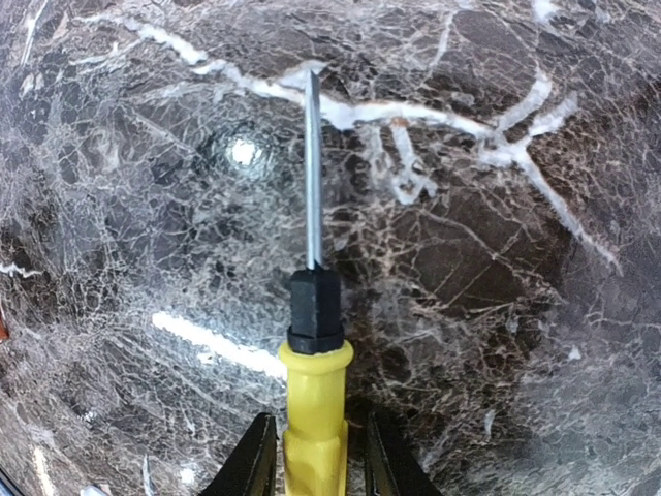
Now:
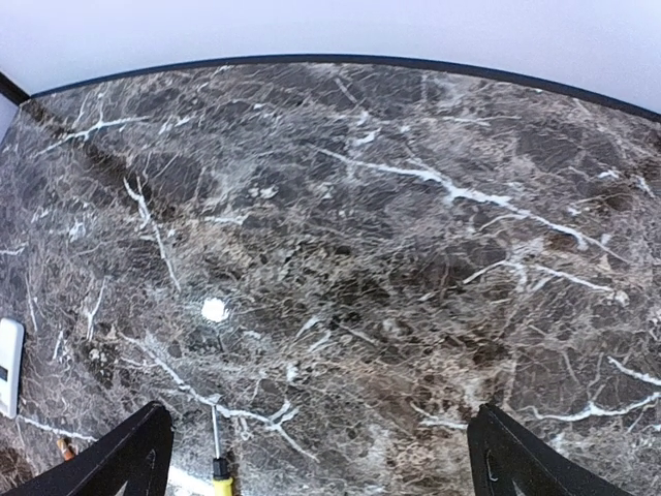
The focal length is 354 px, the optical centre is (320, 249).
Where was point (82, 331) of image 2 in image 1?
[16, 57]
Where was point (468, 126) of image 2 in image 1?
out of view
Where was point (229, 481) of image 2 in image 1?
[345, 353]
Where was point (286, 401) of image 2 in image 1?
[541, 75]
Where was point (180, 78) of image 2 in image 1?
out of view
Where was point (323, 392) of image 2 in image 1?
[629, 64]
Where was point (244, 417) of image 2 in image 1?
[405, 125]
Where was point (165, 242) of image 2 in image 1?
out of view
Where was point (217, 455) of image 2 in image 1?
[300, 265]
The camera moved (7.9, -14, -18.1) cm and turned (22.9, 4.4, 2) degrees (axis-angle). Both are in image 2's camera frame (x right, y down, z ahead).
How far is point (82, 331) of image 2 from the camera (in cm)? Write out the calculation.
Match in image 1: (16, 57)
Lens distortion: too large to triangulate
Estimated depth ≈ 32.9 cm
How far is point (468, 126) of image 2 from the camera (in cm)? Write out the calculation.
Match in image 1: out of view, so can't triangulate
Estimated depth ≈ 31.0 cm
